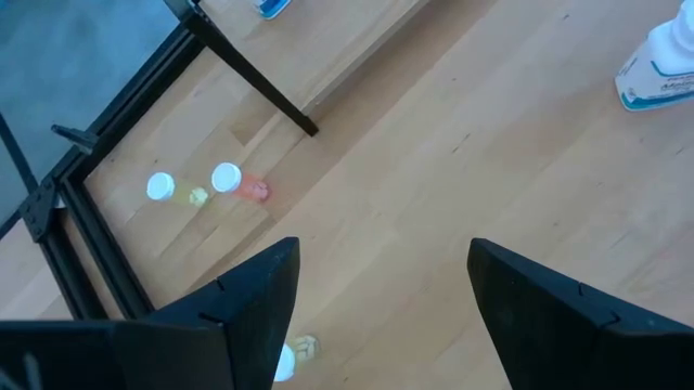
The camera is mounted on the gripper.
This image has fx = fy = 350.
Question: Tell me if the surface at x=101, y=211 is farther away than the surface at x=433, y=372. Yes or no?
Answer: yes

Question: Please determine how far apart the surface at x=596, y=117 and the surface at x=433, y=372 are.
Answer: around 24.8 cm

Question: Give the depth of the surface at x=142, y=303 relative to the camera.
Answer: around 36.7 cm

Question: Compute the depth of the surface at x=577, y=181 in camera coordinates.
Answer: around 28.0 cm

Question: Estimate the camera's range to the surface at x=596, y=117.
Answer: around 28.5 cm

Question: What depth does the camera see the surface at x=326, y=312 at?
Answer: around 32.2 cm

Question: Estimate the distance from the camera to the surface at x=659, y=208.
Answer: around 25.9 cm

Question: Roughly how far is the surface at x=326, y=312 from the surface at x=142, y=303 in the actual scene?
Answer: around 20.3 cm

